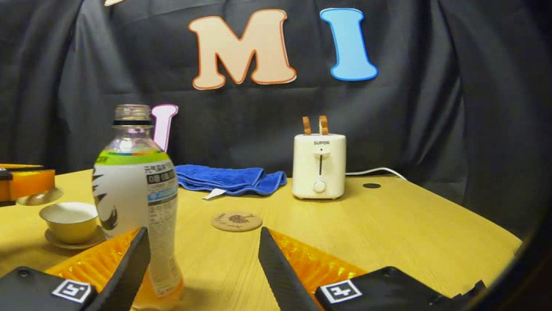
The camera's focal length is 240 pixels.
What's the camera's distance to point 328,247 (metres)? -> approximately 0.324 metres
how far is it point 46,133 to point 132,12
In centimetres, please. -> approximately 77.1 centimetres
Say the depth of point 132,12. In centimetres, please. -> approximately 66.9 centimetres
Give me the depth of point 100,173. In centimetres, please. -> approximately 12.0 centimetres
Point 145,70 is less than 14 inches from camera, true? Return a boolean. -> false
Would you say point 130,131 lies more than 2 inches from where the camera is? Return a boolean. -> true
